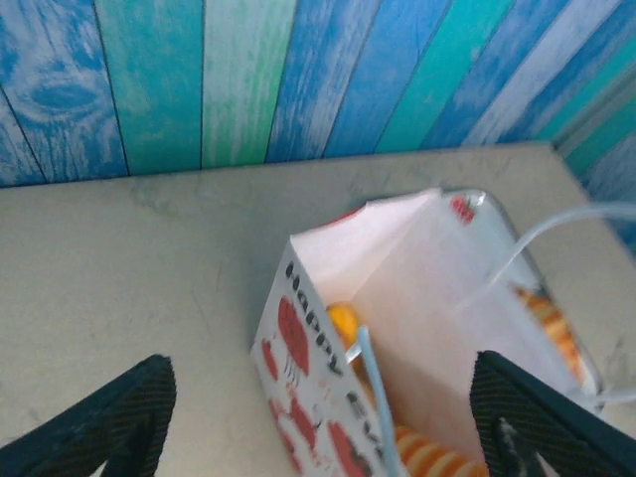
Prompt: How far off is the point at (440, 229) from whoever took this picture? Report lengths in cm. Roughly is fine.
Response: approximately 26 cm

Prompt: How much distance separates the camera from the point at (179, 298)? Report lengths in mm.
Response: approximately 440 mm

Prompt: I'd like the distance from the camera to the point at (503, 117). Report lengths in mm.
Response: approximately 702 mm

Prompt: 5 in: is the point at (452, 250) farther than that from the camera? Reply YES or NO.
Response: YES

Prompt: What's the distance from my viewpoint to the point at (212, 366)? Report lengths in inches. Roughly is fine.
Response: approximately 16 in

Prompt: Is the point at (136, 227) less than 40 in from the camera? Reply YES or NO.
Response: YES

